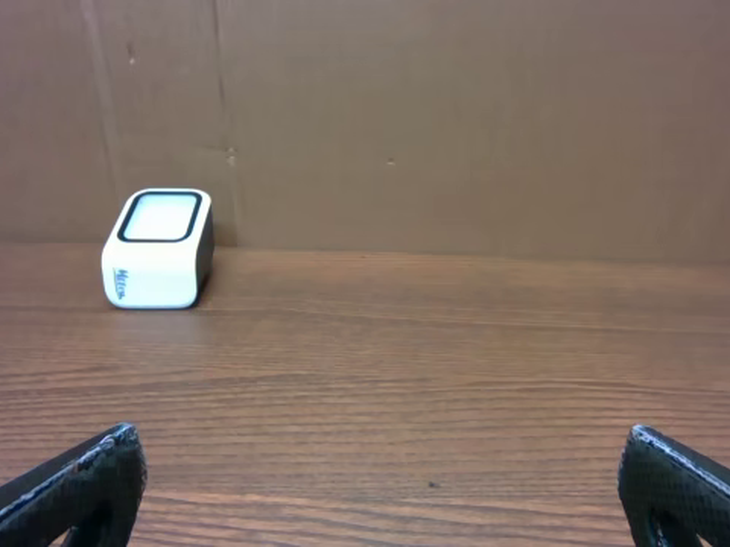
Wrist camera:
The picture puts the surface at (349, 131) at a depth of 57.9 cm.
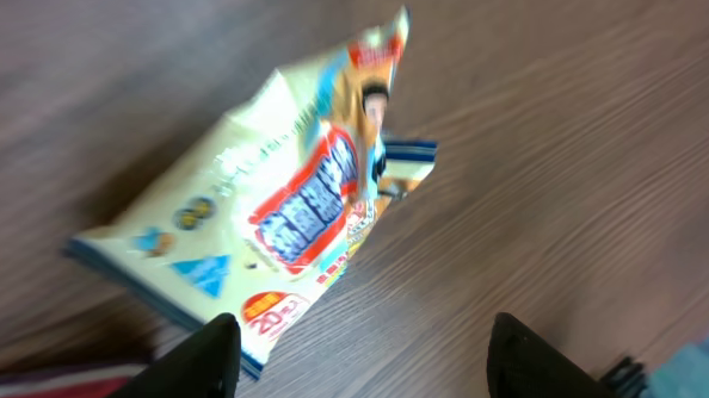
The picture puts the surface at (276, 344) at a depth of 27.0 cm.
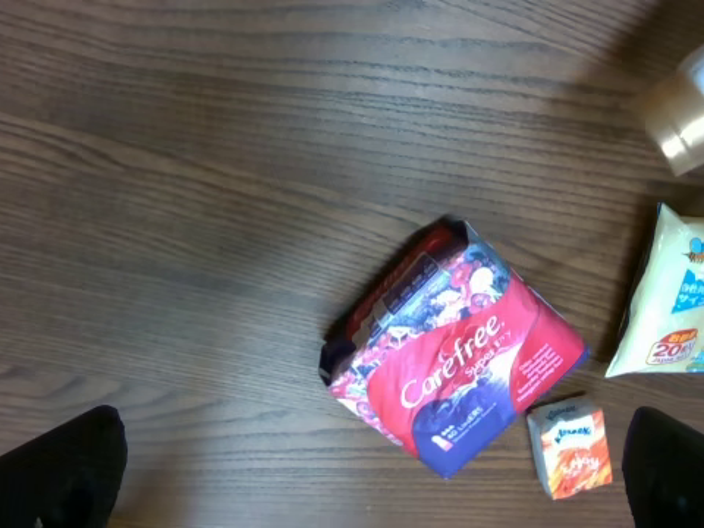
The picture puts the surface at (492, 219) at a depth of 31.5 cm.
